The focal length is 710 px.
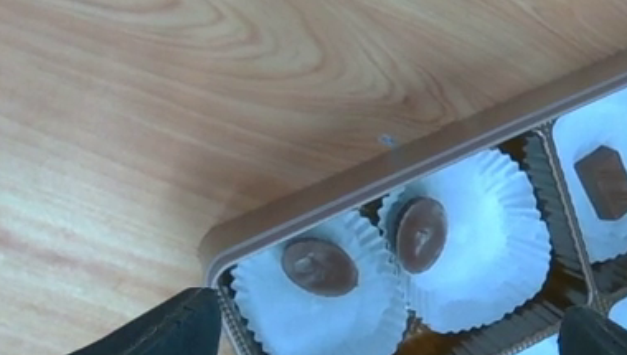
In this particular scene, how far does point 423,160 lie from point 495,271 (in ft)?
0.282

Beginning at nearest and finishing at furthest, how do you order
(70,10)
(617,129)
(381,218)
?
(70,10) → (381,218) → (617,129)

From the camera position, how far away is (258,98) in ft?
1.080

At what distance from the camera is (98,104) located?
12.50 inches

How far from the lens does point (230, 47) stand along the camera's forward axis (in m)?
0.324

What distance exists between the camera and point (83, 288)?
327mm

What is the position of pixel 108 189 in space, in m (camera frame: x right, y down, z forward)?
(-0.089, 0.006, 0.323)

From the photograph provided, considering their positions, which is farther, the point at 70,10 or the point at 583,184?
the point at 583,184

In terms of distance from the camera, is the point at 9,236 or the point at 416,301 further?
the point at 416,301

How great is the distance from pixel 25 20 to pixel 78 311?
4.95 inches

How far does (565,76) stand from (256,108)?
0.154 m

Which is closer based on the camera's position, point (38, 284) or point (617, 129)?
point (38, 284)

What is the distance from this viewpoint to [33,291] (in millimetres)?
323

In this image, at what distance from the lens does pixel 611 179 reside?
35.1 cm

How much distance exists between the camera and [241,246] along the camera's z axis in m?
0.287

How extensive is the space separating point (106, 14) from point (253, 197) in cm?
9.9

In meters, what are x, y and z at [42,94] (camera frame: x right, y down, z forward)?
(-0.112, -0.034, 0.313)

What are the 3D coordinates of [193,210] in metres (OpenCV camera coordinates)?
(-0.053, 0.015, 0.331)

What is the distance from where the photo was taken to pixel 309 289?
330 mm

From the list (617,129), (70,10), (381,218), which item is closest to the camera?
(70,10)

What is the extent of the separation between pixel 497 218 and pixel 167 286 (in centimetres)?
16.1

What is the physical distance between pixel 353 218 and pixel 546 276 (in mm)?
102

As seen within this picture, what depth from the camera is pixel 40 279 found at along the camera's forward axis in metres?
0.323
